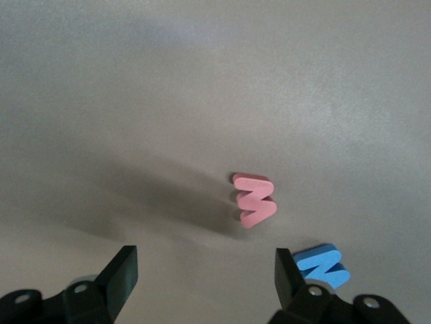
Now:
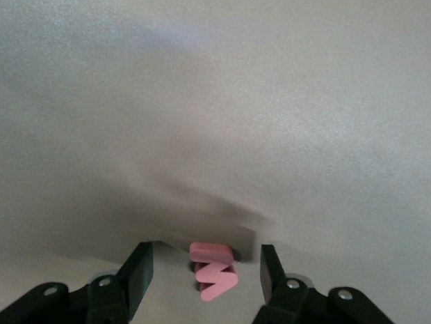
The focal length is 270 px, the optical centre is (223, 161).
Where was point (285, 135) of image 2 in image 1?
[326, 71]
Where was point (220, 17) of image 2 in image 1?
out of view
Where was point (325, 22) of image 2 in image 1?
out of view
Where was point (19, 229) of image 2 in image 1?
[81, 156]
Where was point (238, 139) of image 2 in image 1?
[283, 73]
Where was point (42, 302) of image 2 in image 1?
on the gripper
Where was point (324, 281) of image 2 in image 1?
[354, 216]
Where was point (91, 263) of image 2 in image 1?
[143, 190]
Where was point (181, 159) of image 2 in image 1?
[230, 91]
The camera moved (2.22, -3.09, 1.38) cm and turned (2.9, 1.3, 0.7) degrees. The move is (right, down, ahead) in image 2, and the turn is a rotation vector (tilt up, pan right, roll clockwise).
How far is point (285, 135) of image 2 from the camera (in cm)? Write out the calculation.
Match in image 1: (326, 71)
Lens distortion: small
With the camera's turn undone = (326, 71) rotated by (-2.9, -1.3, -0.7) degrees = (317, 85)
Shift in y = 85 - 135 = -50 px
Pixels from centre = 85 - 161 = -76 px
Depth = (focal length * move down - pixels from centre * move ahead) / shift = (270 * (-3.09) - (-76) * 1.38) / (-50) = (-834.3 - (-104.88)) / (-50) = -729.42 / (-50) = 14.6 cm
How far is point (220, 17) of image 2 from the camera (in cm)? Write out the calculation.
Match in image 1: out of view, so can't triangulate
Depth ~ 12.9 cm
